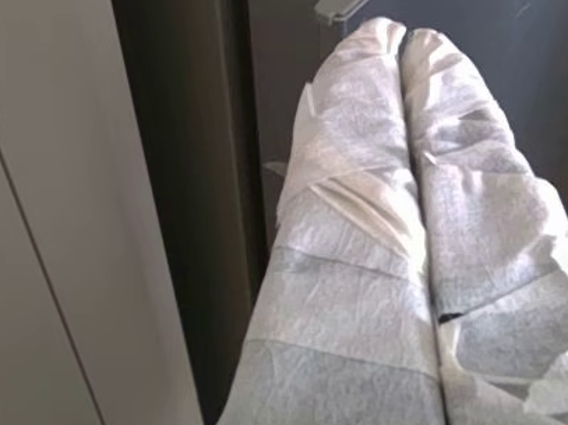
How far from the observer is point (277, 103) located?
1.275 ft

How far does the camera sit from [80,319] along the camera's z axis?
1.363ft

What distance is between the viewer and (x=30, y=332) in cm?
40.1

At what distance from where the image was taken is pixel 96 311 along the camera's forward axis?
0.417m

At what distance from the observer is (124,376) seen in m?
0.465

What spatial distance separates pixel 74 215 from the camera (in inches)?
14.42

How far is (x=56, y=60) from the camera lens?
0.310 metres

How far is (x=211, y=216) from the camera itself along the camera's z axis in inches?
17.64
